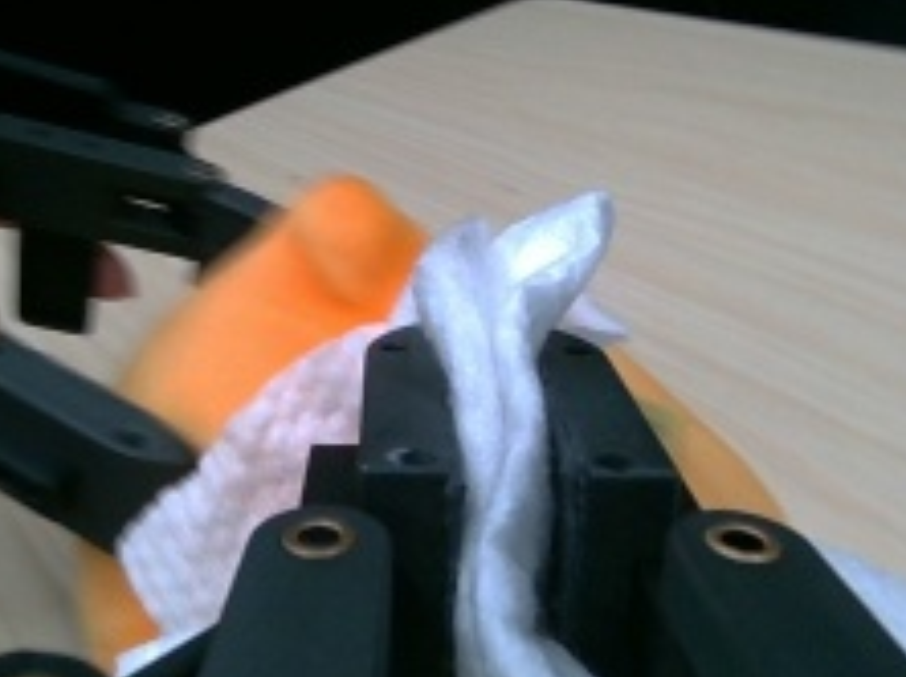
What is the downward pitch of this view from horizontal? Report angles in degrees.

About 36°.

